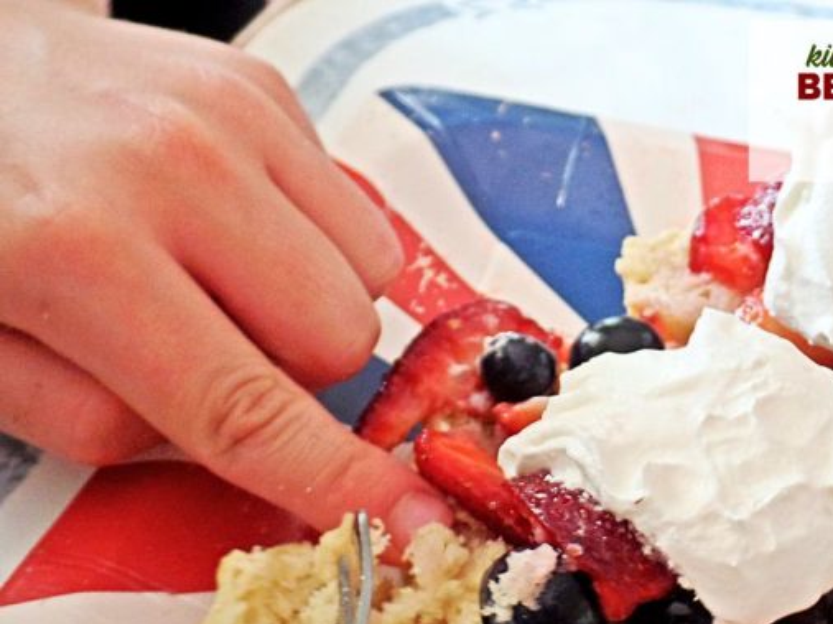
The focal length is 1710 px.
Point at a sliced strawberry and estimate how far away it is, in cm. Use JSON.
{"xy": [443, 371], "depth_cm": 23.0}
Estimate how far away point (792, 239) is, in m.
0.23
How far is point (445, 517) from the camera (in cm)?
21.3
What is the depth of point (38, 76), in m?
0.22
